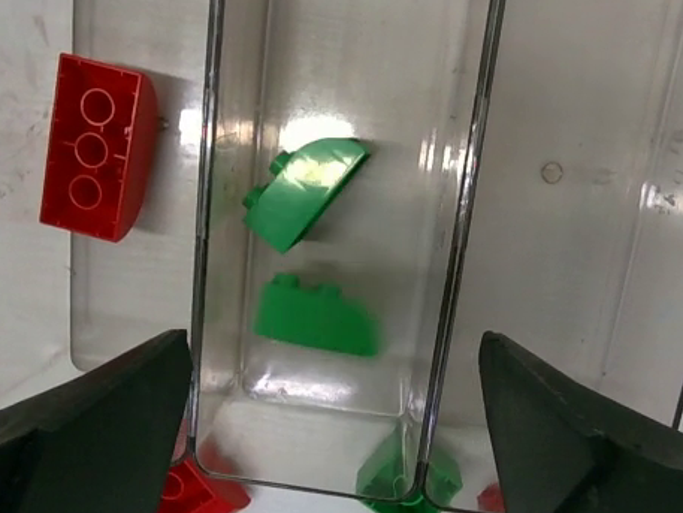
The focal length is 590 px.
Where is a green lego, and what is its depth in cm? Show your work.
Position in the image: (284, 208)
Endpoints: (259, 233), (338, 138)
Span in pixels = sqrt((338 - 259)^2 + (233 - 138)^2) = 124 px
Actual span: about 4.5 cm
Depth = focal length * actual span / span in pixels = 590 * 4.5 / 124 = 21.4 cm
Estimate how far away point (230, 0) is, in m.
0.22
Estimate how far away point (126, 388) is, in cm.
10.9
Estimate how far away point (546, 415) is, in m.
0.10
